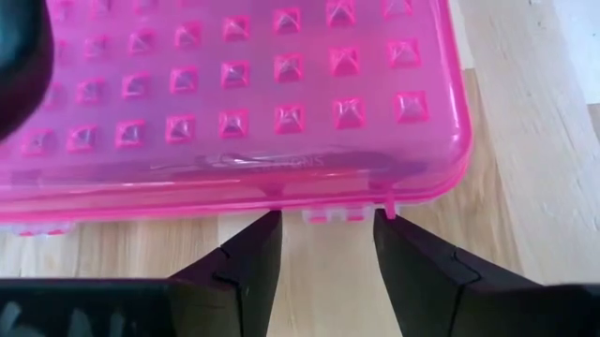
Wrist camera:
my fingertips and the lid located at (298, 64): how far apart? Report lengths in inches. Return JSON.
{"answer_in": 2.2}

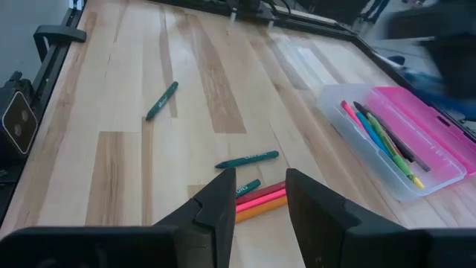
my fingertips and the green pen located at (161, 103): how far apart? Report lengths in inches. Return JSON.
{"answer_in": 9.5}

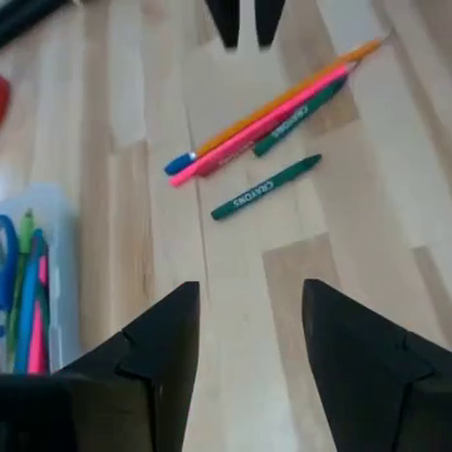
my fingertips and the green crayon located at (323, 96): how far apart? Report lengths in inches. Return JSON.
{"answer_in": 9.3}

